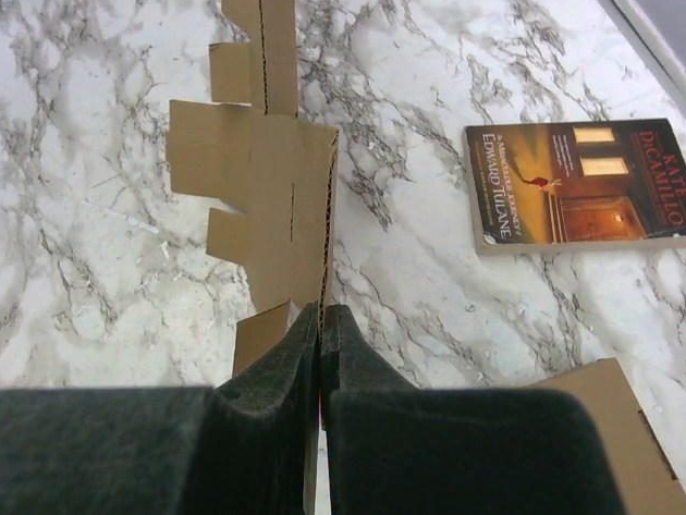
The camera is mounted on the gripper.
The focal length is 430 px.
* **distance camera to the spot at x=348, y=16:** 0.477 m
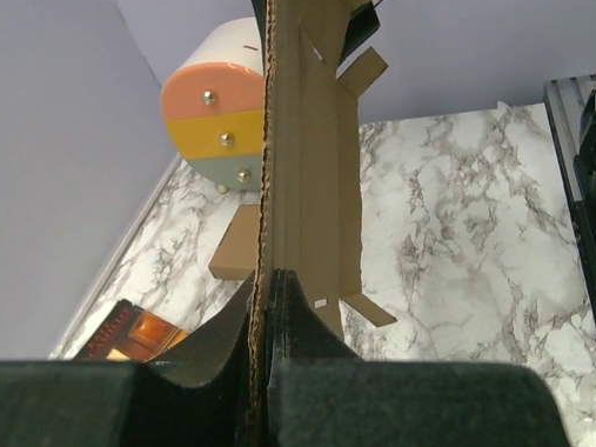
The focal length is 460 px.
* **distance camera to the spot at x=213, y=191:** 0.881 m
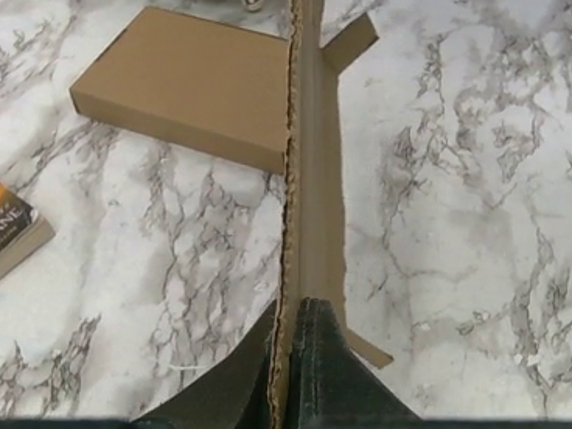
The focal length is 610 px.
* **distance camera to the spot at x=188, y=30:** 0.584 m
